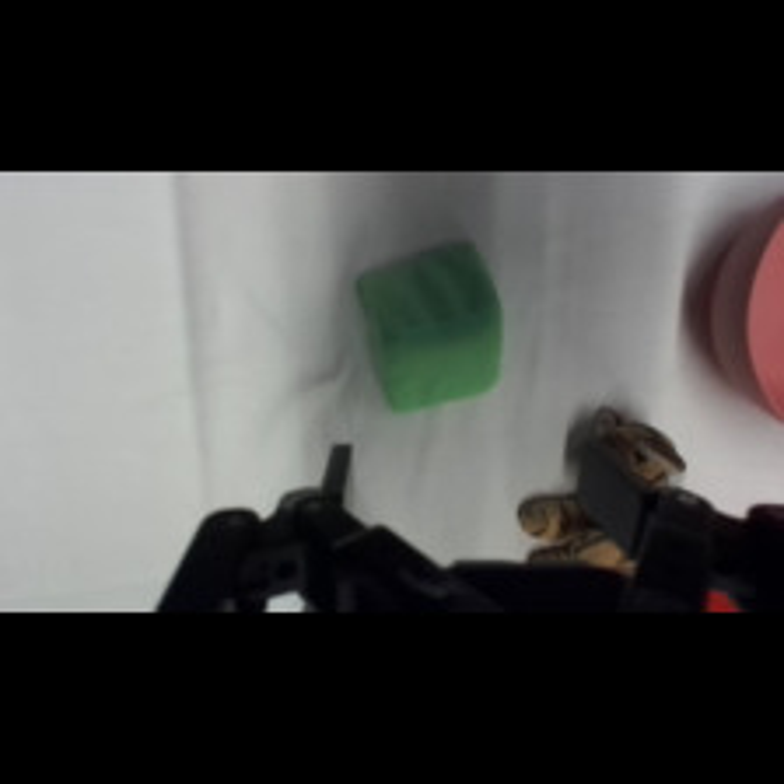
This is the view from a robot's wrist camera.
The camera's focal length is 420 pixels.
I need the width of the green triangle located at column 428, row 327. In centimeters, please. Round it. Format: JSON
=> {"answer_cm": 8}
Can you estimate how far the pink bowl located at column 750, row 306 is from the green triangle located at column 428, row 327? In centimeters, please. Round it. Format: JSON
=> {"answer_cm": 18}
